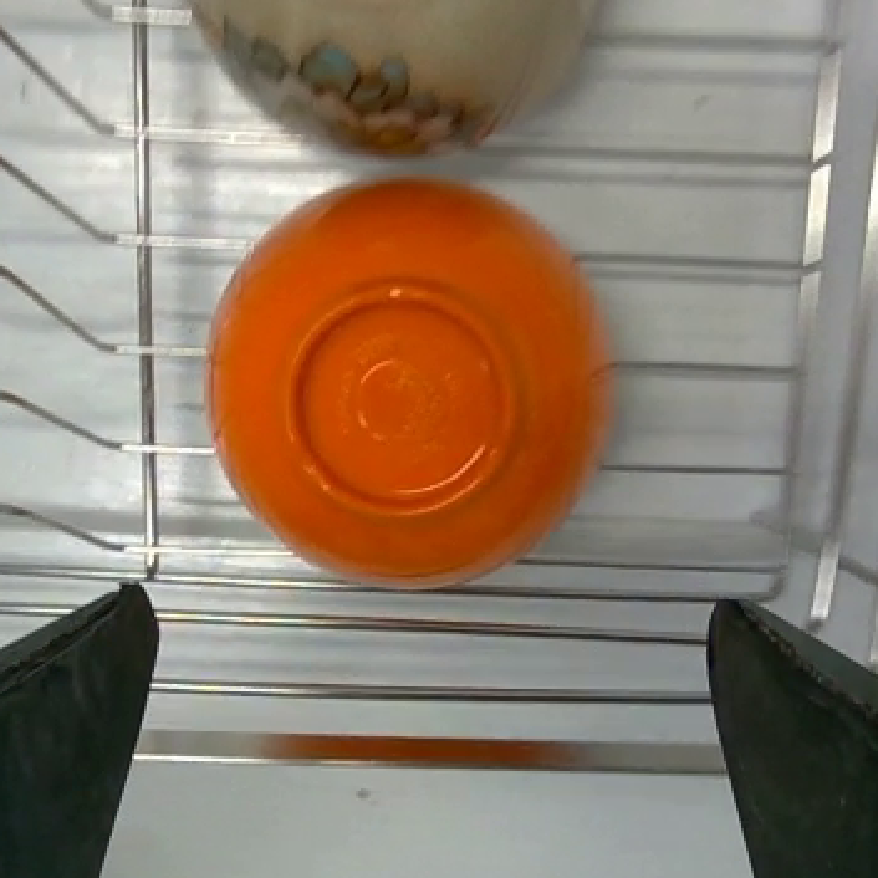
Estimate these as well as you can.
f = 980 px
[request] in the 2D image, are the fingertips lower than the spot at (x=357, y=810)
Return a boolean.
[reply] False.
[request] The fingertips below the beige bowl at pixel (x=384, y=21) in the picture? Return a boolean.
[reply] True.
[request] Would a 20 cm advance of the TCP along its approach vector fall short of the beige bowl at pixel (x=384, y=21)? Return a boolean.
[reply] false
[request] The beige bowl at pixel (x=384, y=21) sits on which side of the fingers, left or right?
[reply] From what I can see, left.
